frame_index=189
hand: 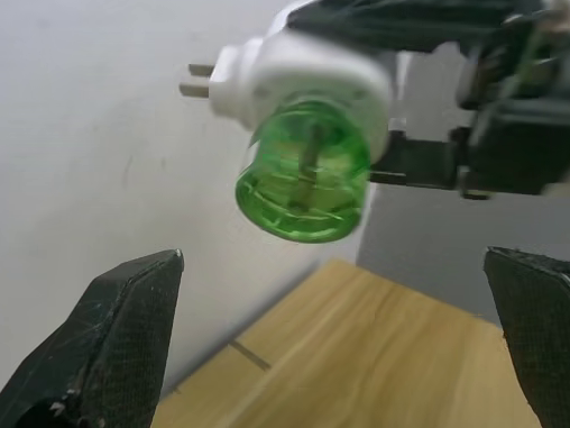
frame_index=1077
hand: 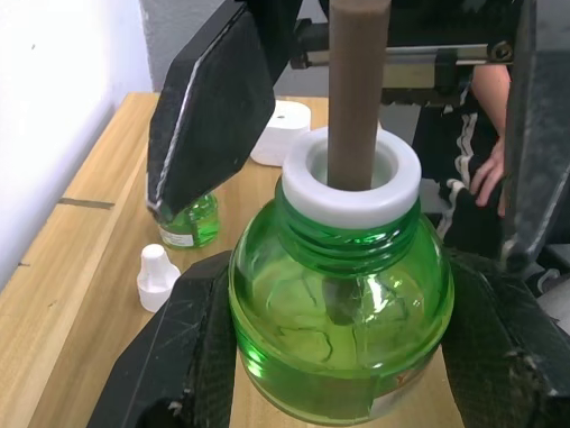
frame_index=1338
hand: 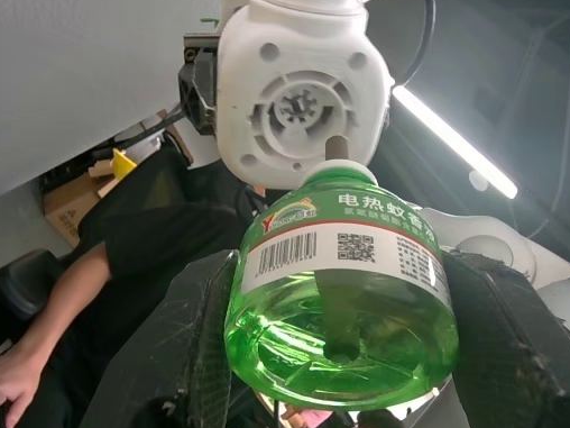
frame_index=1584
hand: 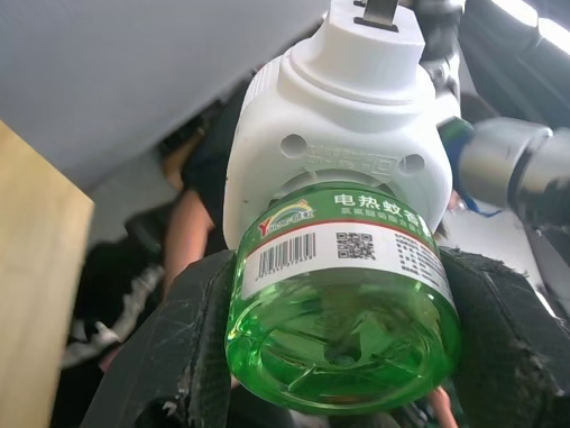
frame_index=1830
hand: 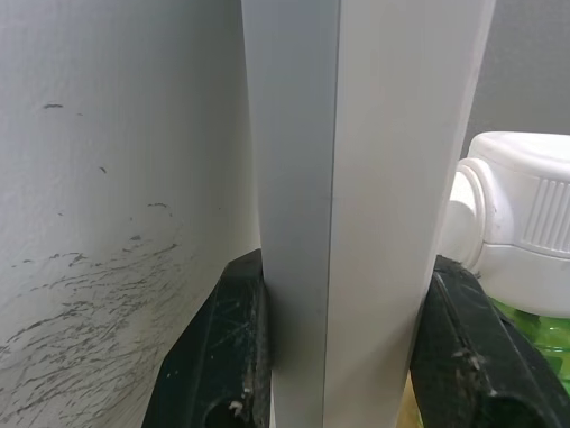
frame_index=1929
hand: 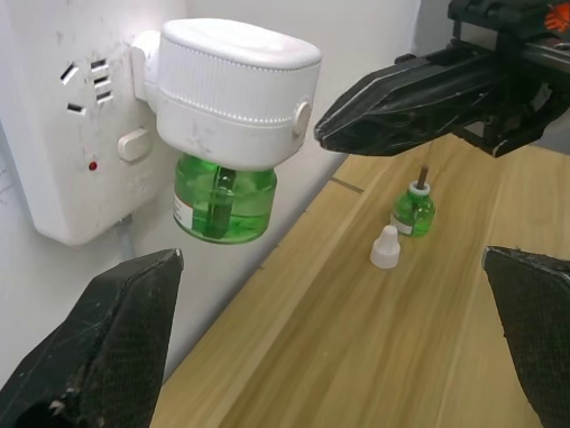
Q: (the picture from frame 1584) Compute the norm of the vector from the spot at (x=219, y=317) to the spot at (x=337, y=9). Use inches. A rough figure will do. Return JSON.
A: {"answer_in": 3}
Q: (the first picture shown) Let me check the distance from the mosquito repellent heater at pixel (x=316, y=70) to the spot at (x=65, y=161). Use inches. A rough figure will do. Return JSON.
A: {"answer_in": 5}
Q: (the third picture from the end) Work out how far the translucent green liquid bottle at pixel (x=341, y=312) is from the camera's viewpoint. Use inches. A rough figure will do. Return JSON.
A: {"answer_in": 3}
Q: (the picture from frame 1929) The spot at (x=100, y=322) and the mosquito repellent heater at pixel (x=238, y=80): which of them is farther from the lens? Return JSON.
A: {"answer": "mosquito repellent heater at pixel (x=238, y=80)"}
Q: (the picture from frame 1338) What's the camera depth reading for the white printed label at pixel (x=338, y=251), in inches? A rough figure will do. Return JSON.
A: {"answer_in": 3}
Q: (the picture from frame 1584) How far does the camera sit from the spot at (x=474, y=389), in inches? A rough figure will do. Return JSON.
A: {"answer_in": 3}
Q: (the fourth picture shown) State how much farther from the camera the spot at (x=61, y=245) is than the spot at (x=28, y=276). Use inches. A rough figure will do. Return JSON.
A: {"answer_in": 2}
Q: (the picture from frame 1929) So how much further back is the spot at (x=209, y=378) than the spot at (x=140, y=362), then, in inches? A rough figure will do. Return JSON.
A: {"answer_in": 10}
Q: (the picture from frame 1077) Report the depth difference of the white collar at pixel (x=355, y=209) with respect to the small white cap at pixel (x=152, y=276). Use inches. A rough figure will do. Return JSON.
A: {"answer_in": -8}
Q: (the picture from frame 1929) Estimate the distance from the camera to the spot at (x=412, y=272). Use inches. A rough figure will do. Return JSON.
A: {"answer_in": 17}
